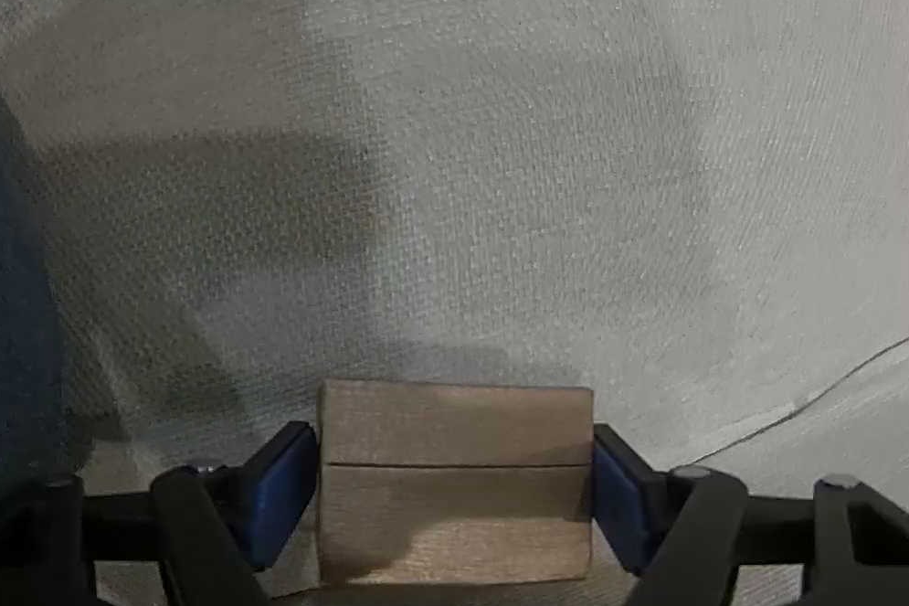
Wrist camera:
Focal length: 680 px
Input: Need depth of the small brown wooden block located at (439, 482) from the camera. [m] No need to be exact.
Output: 0.12
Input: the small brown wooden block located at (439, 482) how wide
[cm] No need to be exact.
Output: 5
